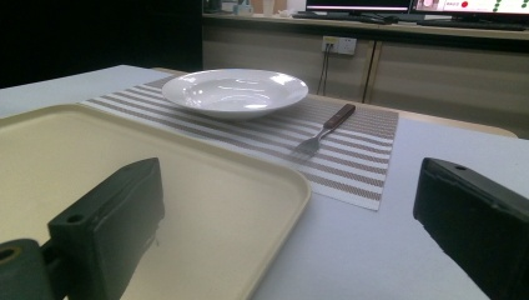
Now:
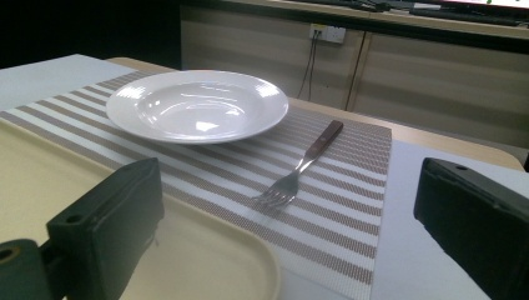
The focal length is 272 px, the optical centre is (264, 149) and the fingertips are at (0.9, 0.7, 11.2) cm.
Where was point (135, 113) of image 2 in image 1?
[184, 96]
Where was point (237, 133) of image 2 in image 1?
[268, 107]
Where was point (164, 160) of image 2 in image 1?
[207, 131]
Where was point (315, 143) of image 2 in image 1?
[332, 118]
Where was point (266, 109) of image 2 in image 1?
[289, 95]
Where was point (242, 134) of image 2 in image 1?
[270, 108]
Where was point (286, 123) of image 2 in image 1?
[306, 107]
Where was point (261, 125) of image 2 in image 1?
[285, 103]
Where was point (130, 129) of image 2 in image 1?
[184, 104]
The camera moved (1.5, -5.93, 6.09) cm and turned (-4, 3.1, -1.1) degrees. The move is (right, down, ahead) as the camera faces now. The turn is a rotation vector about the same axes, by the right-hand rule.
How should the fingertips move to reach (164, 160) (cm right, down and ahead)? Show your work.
Same point in image 1: (207, 131)
Lens distortion: small
Corrected for the turn = (207, 131) rotated by (4, -3.1, 1.1) degrees = (192, 110)
Parallax in y = 110 - 160 = -50 px
Pixels from centre = 110 - 149 = -39 px
Depth = (focal length * move down - pixels from centre * move ahead) / parallax = (272 * (-5.93) - (-39) * 6.09) / (-50) = (-1612.96 - (-237.51)) / (-50) = -1375.45 / (-50) = 27.5 cm
Right of the camera = (x - centre x) * depth / focal length = (164 - 264) * 27.5 / 272 = -10.1 cm
Down from the camera = (y - centre y) * depth / focal length = (160 - 149) * 27.5 / 272 = 1.1 cm
Offset = (right, down, depth) - fingertips = (-10.1, 1.1, 27.5) - (0.9, 0.7, 11.2) = (-11.0, 0.4, 16.3) cm
Between the fingers? no
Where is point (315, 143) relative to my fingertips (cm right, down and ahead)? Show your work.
Same point in image 1: (332, 118)
Lens distortion: small
Corrected for the turn = (332, 118) rotated by (4, -3.1, 1.1) degrees = (318, 100)
Parallax in y = 100 - 143 = -43 px
Pixels from centre = 100 - 149 = -49 px
Depth = (focal length * move down - pixels from centre * move ahead) / parallax = (272 * (-5.93) - (-49) * 6.09) / (-43) = (-1612.96 - (-298.41)) / (-43) = -1314.55 / (-43) = 30.6 cm
Right of the camera = (x - centre x) * depth / focal length = (315 - 264) * 30.6 / 272 = 5.7 cm
Down from the camera = (y - centre y) * depth / focal length = (143 - 149) * 30.6 / 272 = -0.7 cm
Offset = (right, down, depth) - fingertips = (5.7, -0.7, 30.6) - (0.9, 0.7, 11.2) = (4.8, -1.4, 19.4) cm
Between the fingers? no
